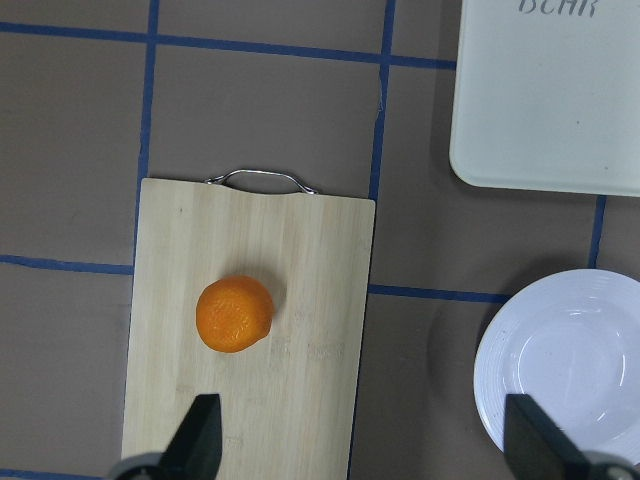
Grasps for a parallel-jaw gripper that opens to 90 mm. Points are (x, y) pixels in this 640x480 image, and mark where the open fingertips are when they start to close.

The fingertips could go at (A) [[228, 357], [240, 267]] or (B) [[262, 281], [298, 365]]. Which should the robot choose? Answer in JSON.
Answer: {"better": "A", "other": "slips"}

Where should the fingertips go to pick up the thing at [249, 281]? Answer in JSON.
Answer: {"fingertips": [[200, 280], [270, 342]]}

